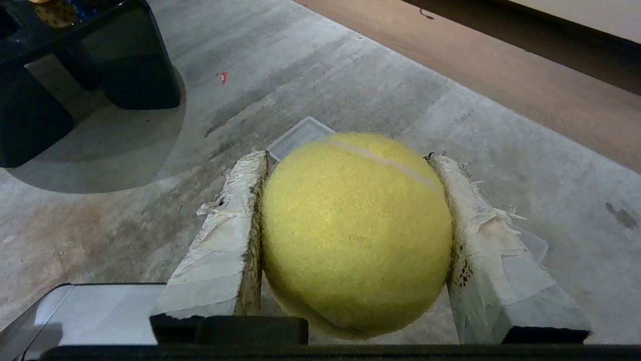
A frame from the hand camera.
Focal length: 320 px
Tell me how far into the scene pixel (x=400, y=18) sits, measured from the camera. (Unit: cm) Approximately 128.7 centimeters.
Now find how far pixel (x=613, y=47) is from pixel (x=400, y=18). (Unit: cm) About 73.2 centimeters apart.
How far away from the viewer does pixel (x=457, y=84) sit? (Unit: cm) The camera is 103.6 centimeters from pixel (x=457, y=84).
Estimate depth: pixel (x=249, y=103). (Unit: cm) It's roughly 105.6 centimeters from the lens.
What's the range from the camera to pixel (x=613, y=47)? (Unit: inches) Estimated at 42.0 inches.
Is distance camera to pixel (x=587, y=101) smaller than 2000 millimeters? Yes.
